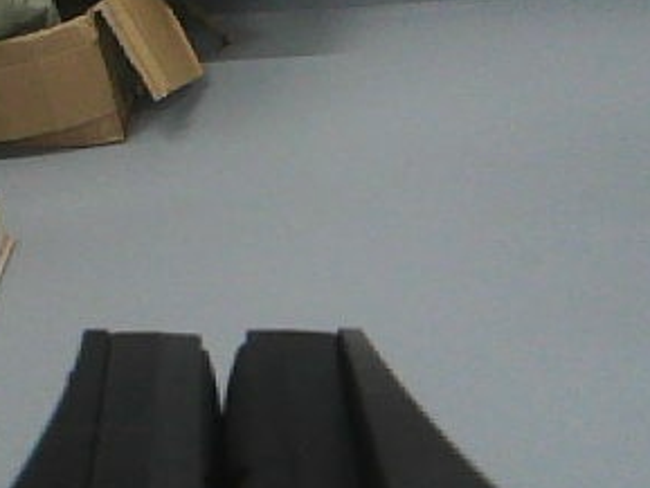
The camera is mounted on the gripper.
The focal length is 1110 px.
Let me know the depth of the surface at (610, 61). Answer in m.
I'd estimate 2.13 m.
Can you tell how far the surface at (235, 147) is from the camera, in m?
About 1.98 m from the camera.
Is the camera more than 4 m away from the surface at (1, 113)? Write 1 for yes and 0 for no.
0
How far off is the surface at (615, 165) from the surface at (581, 327), in m?
That's roughly 0.42 m.
